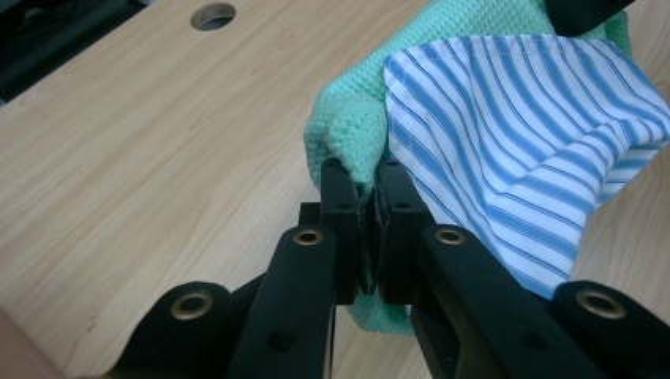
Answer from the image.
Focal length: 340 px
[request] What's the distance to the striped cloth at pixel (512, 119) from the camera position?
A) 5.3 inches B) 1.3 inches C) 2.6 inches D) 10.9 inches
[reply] A
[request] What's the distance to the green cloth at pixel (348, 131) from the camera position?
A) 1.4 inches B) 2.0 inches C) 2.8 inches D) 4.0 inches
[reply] D
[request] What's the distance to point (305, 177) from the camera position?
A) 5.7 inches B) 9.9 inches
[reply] B
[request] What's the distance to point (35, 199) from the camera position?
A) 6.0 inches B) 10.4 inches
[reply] B
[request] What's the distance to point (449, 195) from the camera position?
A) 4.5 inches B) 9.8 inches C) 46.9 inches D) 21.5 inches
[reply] A
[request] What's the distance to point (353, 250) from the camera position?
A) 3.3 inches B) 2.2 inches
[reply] A
